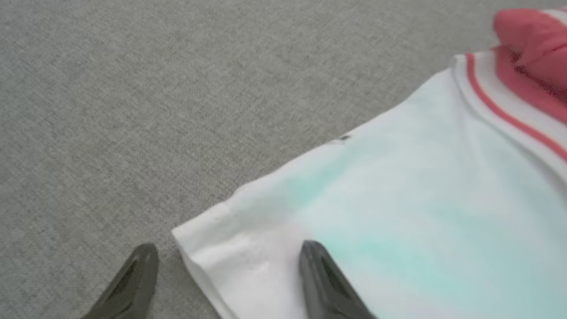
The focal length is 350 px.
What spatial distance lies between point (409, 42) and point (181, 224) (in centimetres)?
12.9

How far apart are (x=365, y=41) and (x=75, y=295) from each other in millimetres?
153

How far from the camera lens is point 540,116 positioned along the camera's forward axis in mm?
133

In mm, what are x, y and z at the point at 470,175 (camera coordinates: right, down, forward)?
(59, 6, 123)

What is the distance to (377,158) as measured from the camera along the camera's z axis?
12.5 cm

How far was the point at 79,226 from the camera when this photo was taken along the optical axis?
10.2 cm

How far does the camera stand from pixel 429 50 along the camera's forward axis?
172 mm

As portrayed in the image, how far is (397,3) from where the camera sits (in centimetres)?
19.9

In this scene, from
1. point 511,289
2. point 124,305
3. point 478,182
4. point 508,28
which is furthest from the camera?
point 508,28

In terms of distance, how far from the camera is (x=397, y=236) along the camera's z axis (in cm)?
10.7

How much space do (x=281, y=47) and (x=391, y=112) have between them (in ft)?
0.183

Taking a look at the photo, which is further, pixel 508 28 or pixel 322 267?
pixel 508 28

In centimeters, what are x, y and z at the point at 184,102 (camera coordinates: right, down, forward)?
(-3.8, -2.2, 13.8)

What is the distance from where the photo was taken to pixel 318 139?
0.429 feet

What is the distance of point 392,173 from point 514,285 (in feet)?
0.150

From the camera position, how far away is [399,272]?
10.0 cm

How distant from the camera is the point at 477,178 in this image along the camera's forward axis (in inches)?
4.83

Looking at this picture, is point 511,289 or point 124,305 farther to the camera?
point 511,289

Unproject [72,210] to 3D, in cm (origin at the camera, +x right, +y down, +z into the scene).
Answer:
(-6.9, 1.6, 10.5)

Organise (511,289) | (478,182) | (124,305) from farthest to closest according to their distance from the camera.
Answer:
(478,182) > (511,289) > (124,305)

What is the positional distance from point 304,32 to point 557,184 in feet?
0.365

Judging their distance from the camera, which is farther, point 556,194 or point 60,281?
point 556,194
